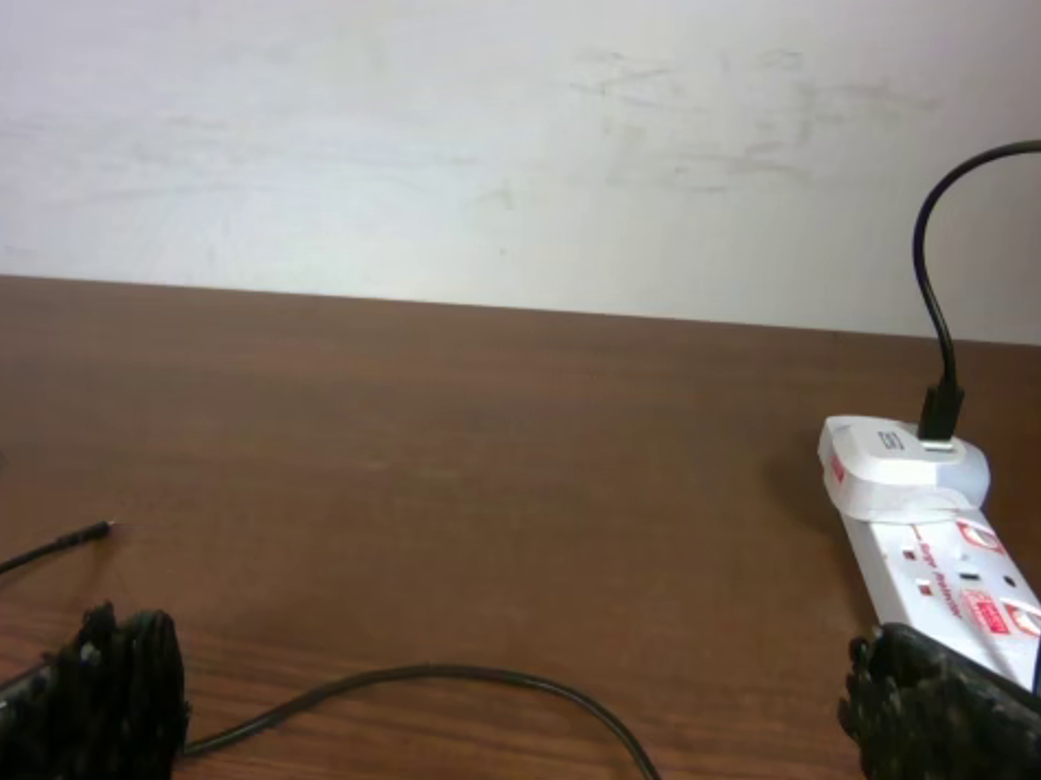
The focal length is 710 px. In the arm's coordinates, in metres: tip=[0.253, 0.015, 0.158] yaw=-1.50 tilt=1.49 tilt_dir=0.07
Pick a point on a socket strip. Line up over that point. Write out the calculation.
Socket strip: at (941, 572)
Where the gripper would land: below the image
Error right in the image ≈ 0.186 m
Error up in the image ≈ 0.173 m
Image right, in the arm's axes = (cos(yaw), sin(yaw)) = (cos(-1.50), sin(-1.50)) = (0.071, -0.997)
Image up, in the arm's axes = (-sin(yaw), cos(yaw)) = (0.997, 0.071)
Move = error right · image right + error up · image up = 0.186 · (0.071, -0.997) + 0.173 · (0.997, 0.071) = (0.186, -0.173) m
New position = tip + move = (0.253, 0.015) + (0.186, -0.173) = (0.439, -0.158) m
Distance to move = √(0.186² + (-0.173)²) = 0.254 m
Lined up before the move (within 0.02 m)? 0.254 ≥ 0.02, so no
